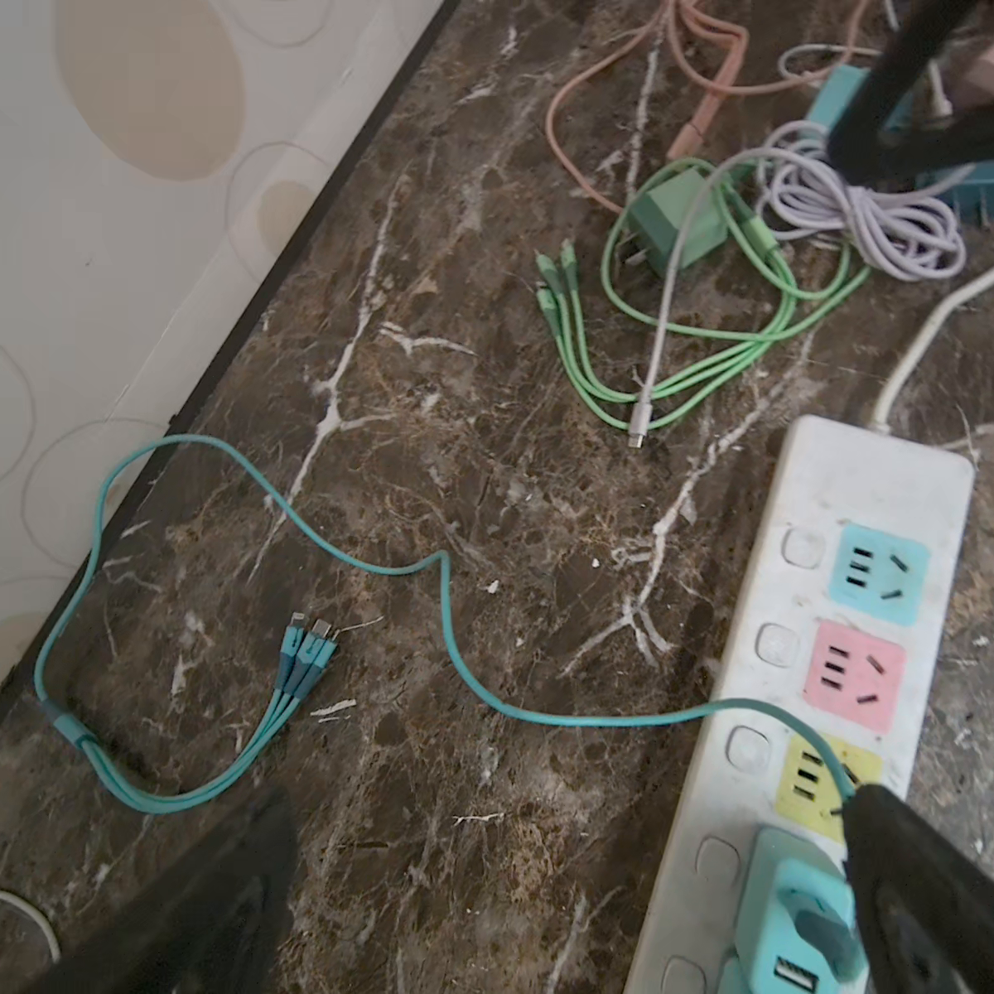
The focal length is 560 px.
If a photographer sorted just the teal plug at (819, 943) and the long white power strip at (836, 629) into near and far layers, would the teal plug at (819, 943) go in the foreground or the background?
The foreground
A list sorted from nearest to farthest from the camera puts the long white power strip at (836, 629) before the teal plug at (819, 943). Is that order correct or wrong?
Wrong
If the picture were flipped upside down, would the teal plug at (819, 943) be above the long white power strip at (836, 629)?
Yes
